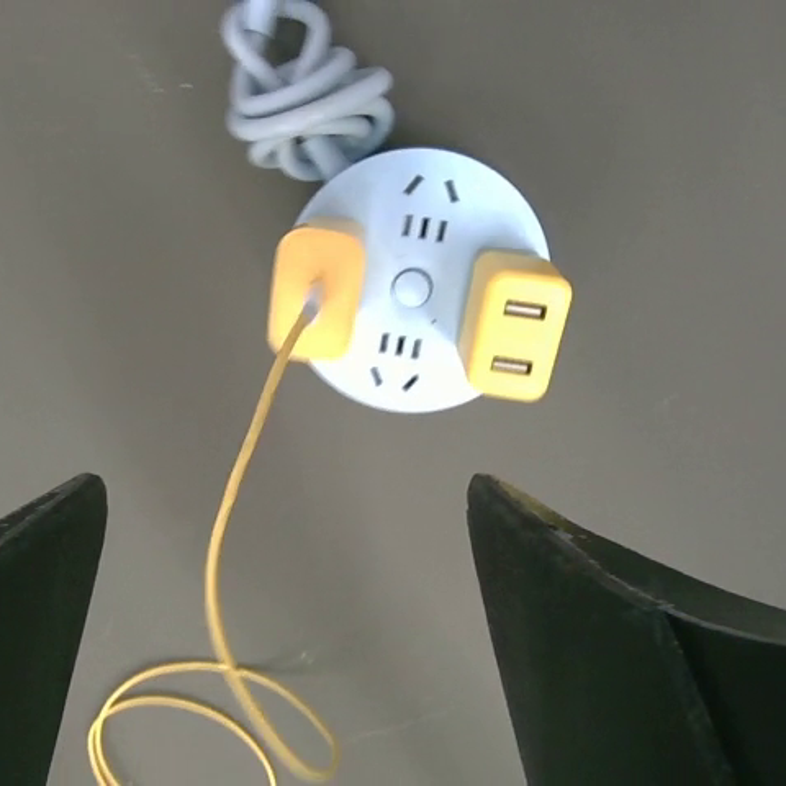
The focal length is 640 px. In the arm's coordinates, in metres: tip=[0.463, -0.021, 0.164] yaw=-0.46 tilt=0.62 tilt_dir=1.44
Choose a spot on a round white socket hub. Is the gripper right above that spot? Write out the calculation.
Round white socket hub: pixel (428, 213)
Going straight down, the gripper lands at: (353, 367)
Offset right in the image ≈ 0.026 m
Offset up in the image ≈ 0.060 m
Image right, in the arm's axes = (cos(yaw), sin(yaw)) = (cos(-0.46), sin(-0.46)) = (0.896, -0.444)
Image up, in the arm's axes = (-sin(yaw), cos(yaw)) = (0.444, 0.896)
Move = offset right * image right + offset up * image up = 0.026 * (0.896, -0.444) + 0.060 * (0.444, 0.896) = (0.050, 0.042) m
Target = tip + move = (0.463, -0.021) + (0.050, 0.042) = (0.513, 0.021) m
Distance to move = sqrt(0.050^2 + 0.042^2) = 0.065 m
Lined up (within 0.02 m)? 0.065 >= 0.02, so no
